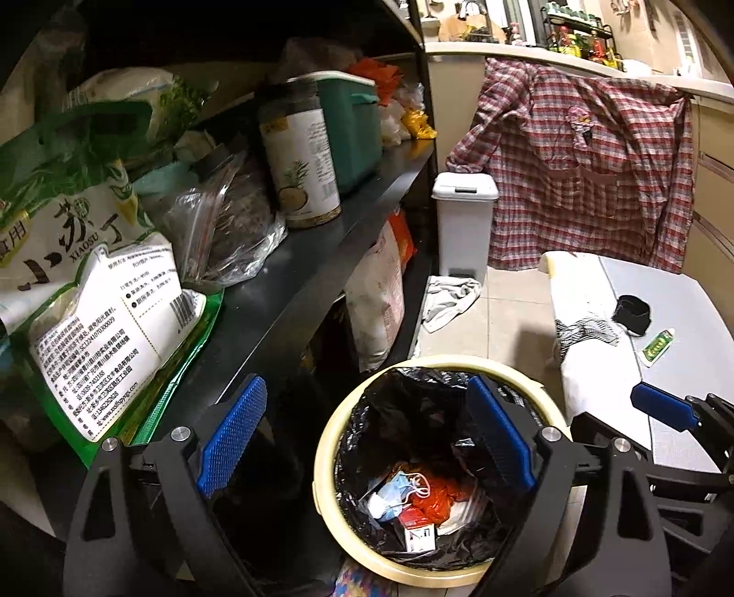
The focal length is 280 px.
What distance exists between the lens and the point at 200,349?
0.147 metres

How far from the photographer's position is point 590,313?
1.035 feet

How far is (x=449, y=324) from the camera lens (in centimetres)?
79.5

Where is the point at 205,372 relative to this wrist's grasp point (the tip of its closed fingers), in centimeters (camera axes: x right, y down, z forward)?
(-9.1, 0.6, 0.6)

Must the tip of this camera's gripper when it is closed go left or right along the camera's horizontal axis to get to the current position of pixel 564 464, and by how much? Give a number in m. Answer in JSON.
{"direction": "right", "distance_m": 0.054}

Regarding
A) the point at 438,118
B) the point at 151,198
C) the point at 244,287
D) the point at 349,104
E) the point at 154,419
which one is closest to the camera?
the point at 154,419

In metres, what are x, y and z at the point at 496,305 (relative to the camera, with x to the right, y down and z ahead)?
(0.406, 0.019, 0.827)

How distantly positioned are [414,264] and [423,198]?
27.9 centimetres

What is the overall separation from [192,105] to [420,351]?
711 mm

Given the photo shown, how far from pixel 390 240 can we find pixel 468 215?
325mm

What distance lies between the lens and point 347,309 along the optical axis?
0.476 m

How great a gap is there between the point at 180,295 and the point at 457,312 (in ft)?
2.575

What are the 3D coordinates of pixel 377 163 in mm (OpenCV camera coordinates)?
(16, -225, 431)

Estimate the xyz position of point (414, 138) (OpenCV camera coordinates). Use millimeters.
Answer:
(155, -537, 831)

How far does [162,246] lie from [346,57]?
53.6 cm

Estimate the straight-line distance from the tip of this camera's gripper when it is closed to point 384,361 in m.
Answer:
0.479

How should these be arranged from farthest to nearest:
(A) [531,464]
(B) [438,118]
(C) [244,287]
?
(B) [438,118] > (C) [244,287] > (A) [531,464]

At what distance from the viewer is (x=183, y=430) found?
2.65 inches

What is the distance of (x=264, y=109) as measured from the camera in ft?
0.680

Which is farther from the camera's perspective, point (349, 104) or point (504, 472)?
point (349, 104)

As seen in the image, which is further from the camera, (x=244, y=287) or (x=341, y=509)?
(x=341, y=509)

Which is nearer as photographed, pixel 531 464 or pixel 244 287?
pixel 531 464

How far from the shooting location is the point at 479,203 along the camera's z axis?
28.60 inches

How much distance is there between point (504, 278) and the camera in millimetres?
926

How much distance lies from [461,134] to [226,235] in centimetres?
90.4

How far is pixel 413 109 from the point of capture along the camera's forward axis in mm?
783

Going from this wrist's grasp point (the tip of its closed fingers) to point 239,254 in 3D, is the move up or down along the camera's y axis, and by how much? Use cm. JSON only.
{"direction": "up", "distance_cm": 7.2}
